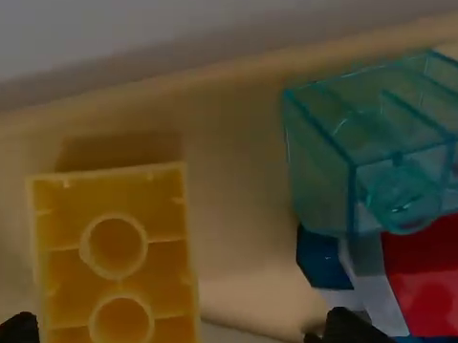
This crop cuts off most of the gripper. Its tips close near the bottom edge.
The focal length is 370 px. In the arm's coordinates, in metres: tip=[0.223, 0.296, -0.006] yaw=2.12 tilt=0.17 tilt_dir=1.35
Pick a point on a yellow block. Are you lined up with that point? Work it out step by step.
Yellow block: pixel (118, 288)
Going straight down, the gripper lands at: (183, 331)
Offset right in the picture ≈ -0.015 m
Offset up in the picture ≈ 0.022 m
Picture right, in the arm's axes = (cos(yaw), sin(yaw)) = (cos(2.12), sin(2.12)) = (-0.522, 0.853)
Picture up, in the arm's axes = (-sin(yaw), cos(yaw)) = (-0.853, -0.522)
Move = offset right * picture right + offset up * picture up = -0.015 * (-0.522, 0.853) + 0.022 * (-0.853, -0.522) = (-0.011, -0.024) m
Target = tip + move = (0.223, 0.296) + (-0.011, -0.024) = (0.212, 0.272) m
Distance to move = sqrt((-0.011)^2 + (-0.024)^2) = 0.026 m
Lined up (within 0.02 m)? 0.026 >= 0.02, so no
